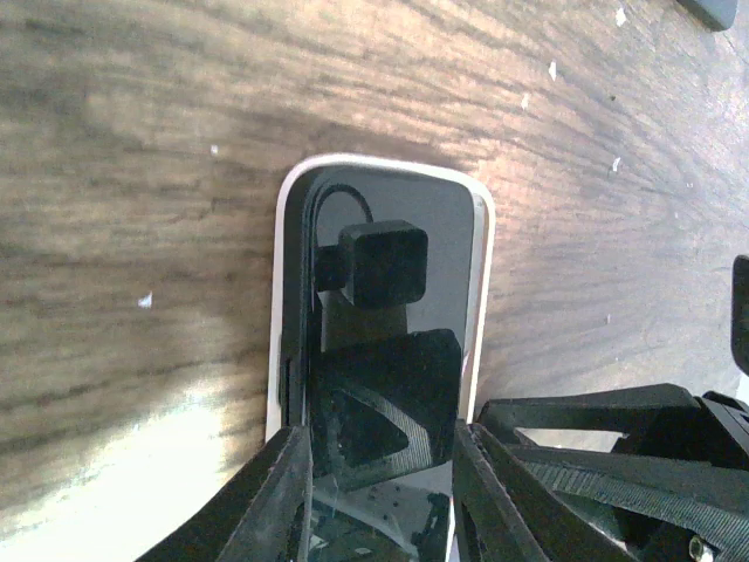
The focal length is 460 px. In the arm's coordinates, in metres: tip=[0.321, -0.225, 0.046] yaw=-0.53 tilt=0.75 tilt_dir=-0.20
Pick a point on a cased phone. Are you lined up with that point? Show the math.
Cased phone: pixel (398, 351)
Spot straight below the gripper: (299, 400)
Error right in the picture ≈ 0.033 m
Error up in the picture ≈ 0.005 m
Picture right, in the arm's axes = (cos(yaw), sin(yaw)) = (cos(-0.53), sin(-0.53)) = (0.863, -0.506)
Picture up, in the arm's axes = (-sin(yaw), cos(yaw)) = (0.506, 0.863)
Move = error right × picture right + error up × picture up = 0.033 × (0.863, -0.506) + 0.005 × (0.506, 0.863) = (0.031, -0.012) m
New position = tip + move = (0.321, -0.225) + (0.031, -0.012) = (0.352, -0.237) m
Length of the move = √(0.031² + (-0.012)²) = 0.033 m
Lined up (within 0.02 m)? 0.033 ≥ 0.02, so no
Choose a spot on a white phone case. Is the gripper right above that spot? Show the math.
White phone case: pixel (277, 351)
Spot straight below the gripper: (299, 400)
Error right in the picture ≈ -0.003 m
Error up in the picture ≈ 0.013 m
Picture right, in the arm's axes = (cos(yaw), sin(yaw)) = (cos(-0.53), sin(-0.53)) = (0.863, -0.506)
Picture up, in the arm's axes = (-sin(yaw), cos(yaw)) = (0.506, 0.863)
Move = error right × picture right + error up × picture up = -0.003 × (0.863, -0.506) + 0.013 × (0.506, 0.863) = (0.004, 0.013) m
New position = tip + move = (0.321, -0.225) + (0.004, 0.013) = (0.325, -0.212) m
Length of the move = √(0.004² + 0.013²) = 0.014 m
Lined up (within 0.02 m)? 0.014 < 0.02, so yes
